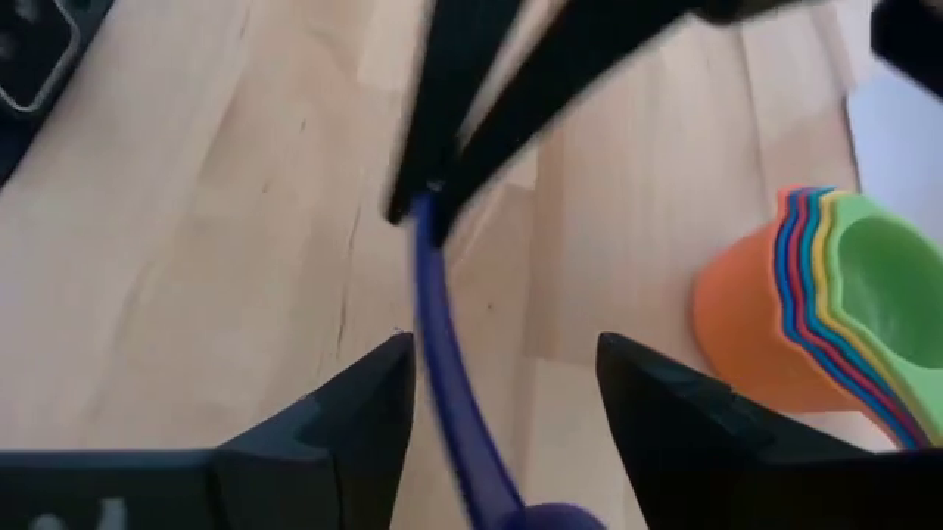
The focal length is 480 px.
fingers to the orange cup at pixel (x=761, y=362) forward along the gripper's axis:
3 in
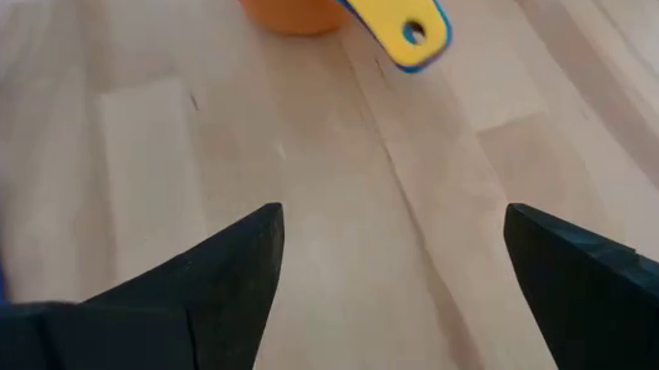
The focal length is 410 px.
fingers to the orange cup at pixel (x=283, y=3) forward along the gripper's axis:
5 in
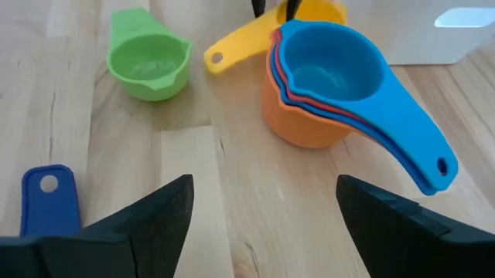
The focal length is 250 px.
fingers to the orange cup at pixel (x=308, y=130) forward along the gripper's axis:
3 in
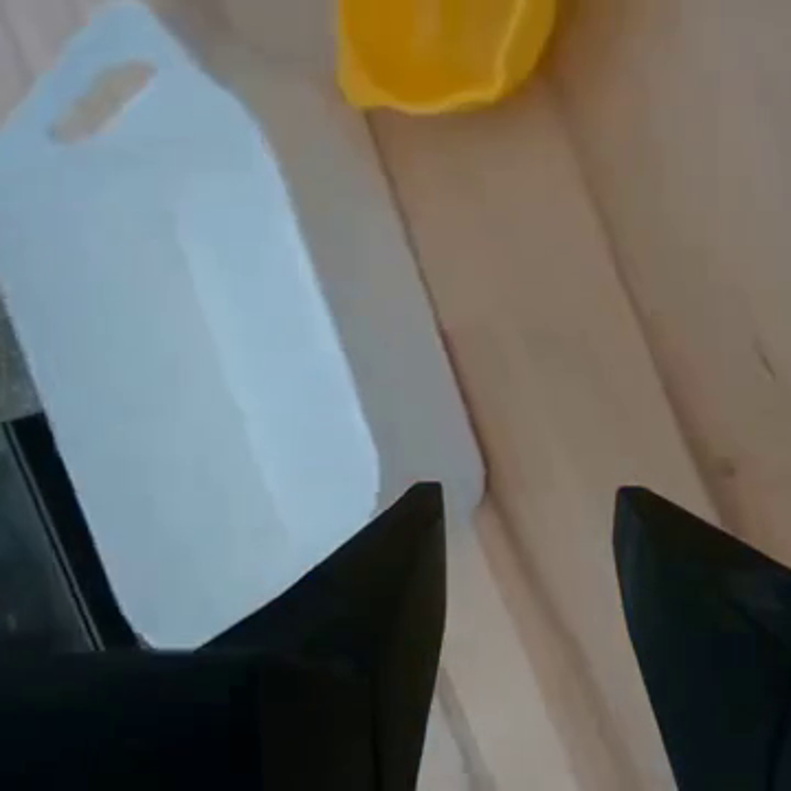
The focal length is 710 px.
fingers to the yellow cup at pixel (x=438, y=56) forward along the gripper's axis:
6 in
